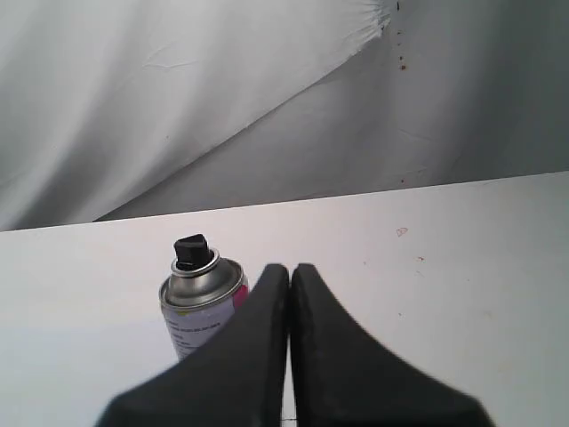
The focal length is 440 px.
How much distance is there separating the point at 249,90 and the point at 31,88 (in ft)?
1.478

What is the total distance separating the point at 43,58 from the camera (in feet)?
2.923

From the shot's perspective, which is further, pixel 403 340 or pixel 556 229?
pixel 556 229

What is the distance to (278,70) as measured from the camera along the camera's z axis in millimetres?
890

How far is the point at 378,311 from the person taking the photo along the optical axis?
42.7 centimetres

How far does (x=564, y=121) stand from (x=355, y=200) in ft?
1.802

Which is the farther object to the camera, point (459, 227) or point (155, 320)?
point (459, 227)

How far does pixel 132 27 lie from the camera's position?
859 millimetres

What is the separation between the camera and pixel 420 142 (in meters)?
0.947

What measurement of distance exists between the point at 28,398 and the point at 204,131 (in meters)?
0.643

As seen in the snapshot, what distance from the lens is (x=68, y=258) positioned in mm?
640

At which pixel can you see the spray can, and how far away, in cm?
(200, 303), 27.7 cm

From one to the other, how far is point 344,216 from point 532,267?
0.794ft

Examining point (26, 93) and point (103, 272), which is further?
point (26, 93)

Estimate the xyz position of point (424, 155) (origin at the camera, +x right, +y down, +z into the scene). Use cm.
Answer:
(30.7, -9.2, 95.9)

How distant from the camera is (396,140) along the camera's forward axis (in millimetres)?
949

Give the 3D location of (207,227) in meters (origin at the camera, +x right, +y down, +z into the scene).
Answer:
(-0.115, 0.045, 0.662)

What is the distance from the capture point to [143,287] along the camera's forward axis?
0.535 meters
